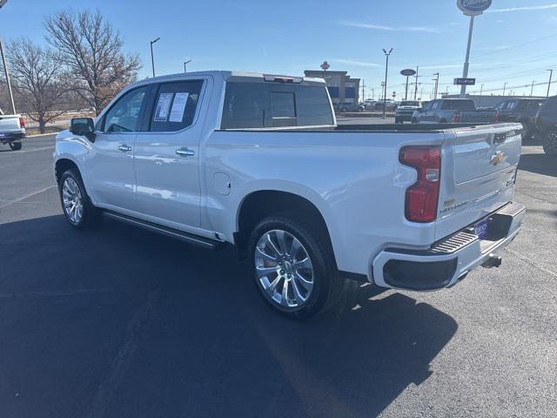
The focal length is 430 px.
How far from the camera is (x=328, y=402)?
261 cm

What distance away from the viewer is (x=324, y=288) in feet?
10.8

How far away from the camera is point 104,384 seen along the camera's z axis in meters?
2.79

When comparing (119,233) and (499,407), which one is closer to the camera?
(499,407)

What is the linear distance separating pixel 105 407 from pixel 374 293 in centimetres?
249

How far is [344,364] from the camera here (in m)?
2.99

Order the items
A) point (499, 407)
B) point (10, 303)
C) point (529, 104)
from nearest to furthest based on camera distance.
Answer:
1. point (499, 407)
2. point (10, 303)
3. point (529, 104)

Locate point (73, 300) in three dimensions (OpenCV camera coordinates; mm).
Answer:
(-1900, 843, 3977)

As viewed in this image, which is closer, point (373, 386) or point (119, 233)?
point (373, 386)

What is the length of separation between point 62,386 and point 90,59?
45728mm

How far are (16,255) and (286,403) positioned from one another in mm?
4135

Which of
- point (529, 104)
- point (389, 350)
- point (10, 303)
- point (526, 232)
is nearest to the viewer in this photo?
point (389, 350)

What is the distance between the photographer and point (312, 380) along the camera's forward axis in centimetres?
283

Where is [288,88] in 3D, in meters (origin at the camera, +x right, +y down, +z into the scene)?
(0.11, -1.35, 4.81)

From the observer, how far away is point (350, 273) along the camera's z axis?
3.06 metres

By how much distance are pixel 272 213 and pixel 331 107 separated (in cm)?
241

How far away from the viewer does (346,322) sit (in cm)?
355

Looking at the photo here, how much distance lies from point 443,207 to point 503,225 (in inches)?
43.4

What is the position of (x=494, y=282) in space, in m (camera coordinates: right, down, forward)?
(2.16, 0.73, 4.28)

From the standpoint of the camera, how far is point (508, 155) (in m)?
3.46

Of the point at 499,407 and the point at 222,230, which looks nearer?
the point at 499,407

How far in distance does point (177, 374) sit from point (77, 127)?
143 inches

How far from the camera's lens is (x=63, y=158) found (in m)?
6.00
